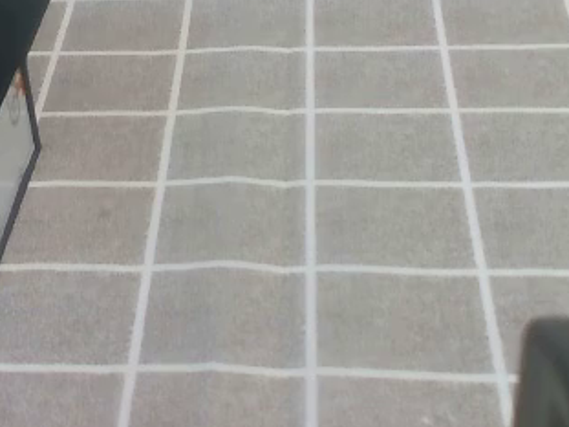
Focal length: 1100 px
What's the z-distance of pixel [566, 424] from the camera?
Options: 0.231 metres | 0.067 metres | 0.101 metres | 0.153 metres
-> 0.101 metres
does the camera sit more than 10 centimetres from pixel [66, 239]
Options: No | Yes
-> Yes
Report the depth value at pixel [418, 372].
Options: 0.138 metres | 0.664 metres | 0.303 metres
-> 0.303 metres
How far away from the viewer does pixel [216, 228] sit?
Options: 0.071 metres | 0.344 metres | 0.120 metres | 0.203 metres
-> 0.344 metres
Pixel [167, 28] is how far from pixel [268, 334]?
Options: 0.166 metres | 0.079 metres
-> 0.166 metres
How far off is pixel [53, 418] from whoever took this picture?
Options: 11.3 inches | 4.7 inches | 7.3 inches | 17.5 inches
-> 11.3 inches
